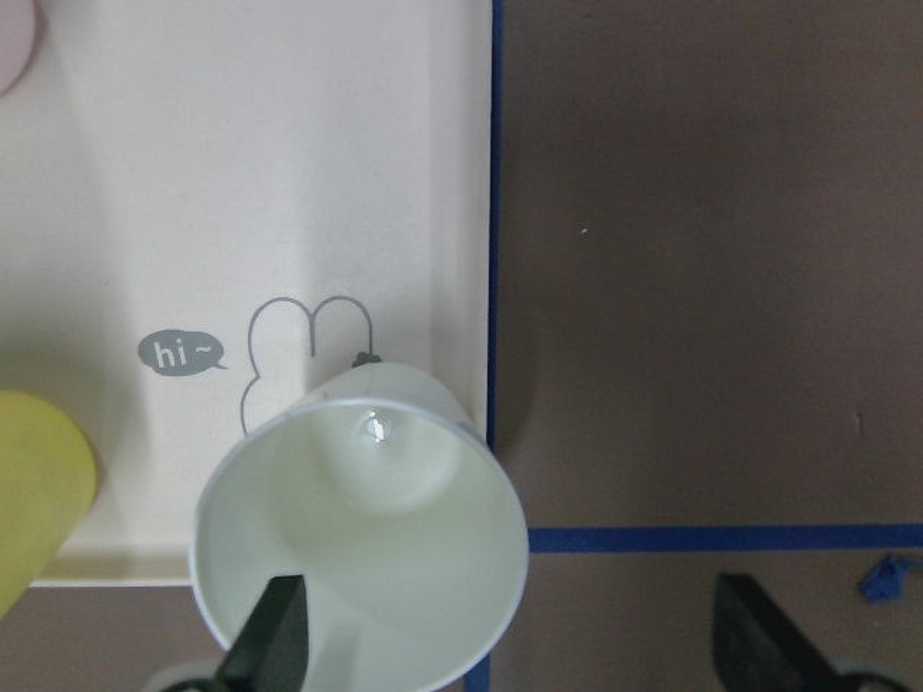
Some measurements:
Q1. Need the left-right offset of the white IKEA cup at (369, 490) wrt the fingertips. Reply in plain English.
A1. The lateral shift required before the jaws line up with the white IKEA cup at (369, 490) is 4.7 cm to the left.

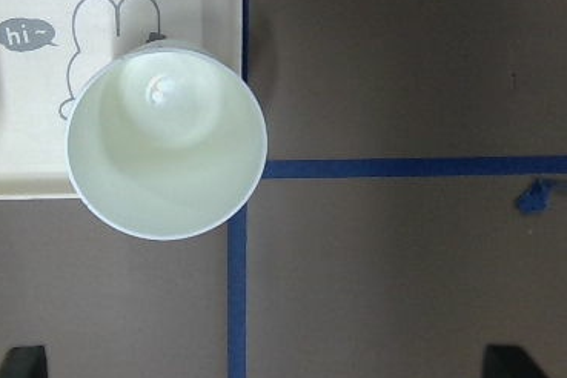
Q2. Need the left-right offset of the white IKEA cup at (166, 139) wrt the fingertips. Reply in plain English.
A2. The lateral shift required before the jaws line up with the white IKEA cup at (166, 139) is 3.9 cm to the left.

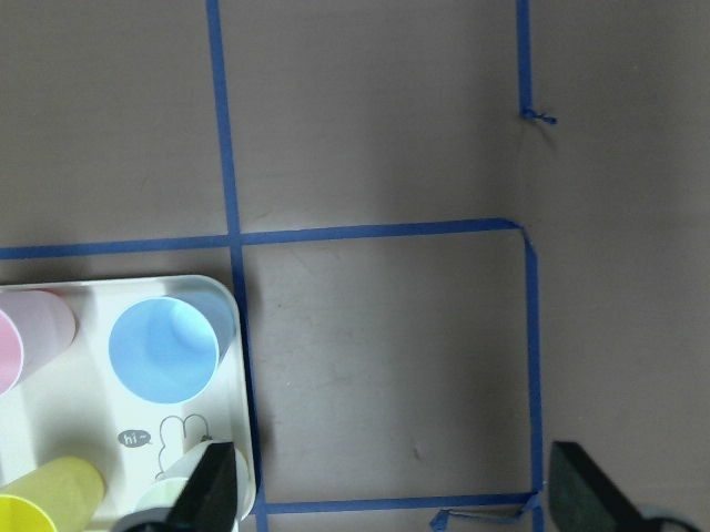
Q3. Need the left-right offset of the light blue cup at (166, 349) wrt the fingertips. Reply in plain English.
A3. The lateral shift required before the jaws line up with the light blue cup at (166, 349) is 16.6 cm to the left.

